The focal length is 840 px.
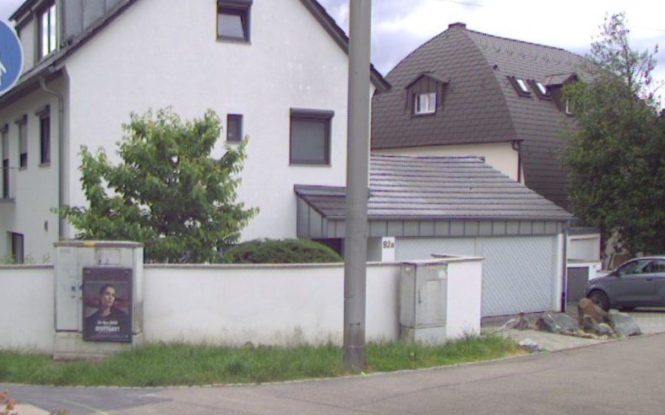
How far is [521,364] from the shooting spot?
34.1 feet

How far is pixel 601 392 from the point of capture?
8.56 metres

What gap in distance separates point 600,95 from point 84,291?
1009 inches

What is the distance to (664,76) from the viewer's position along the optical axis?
31.6 m

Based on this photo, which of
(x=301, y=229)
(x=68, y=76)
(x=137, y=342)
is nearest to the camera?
(x=137, y=342)

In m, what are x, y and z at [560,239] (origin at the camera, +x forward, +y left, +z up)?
(24.86, -6.27, -0.90)

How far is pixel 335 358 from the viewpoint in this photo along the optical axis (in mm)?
9438

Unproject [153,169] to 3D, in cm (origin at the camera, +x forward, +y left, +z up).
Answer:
(1308, 284, 58)

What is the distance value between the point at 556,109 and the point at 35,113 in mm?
23120

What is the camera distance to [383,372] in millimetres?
9159

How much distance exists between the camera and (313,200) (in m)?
19.9

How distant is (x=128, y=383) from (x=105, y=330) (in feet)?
5.86

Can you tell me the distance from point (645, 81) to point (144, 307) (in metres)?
24.5

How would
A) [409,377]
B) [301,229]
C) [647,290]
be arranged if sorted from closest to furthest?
[409,377], [301,229], [647,290]

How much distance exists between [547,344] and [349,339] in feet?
12.7

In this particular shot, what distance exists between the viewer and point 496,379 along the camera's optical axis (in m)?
9.16

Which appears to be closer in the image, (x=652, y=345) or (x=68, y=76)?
(x=652, y=345)

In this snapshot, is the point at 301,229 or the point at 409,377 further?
the point at 301,229

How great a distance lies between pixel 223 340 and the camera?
10.6m

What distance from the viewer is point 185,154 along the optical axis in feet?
41.3

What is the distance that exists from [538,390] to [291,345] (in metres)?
2.95

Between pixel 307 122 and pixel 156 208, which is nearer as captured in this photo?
pixel 156 208

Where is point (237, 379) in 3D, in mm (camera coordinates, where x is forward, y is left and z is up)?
(8622, 997, -1728)
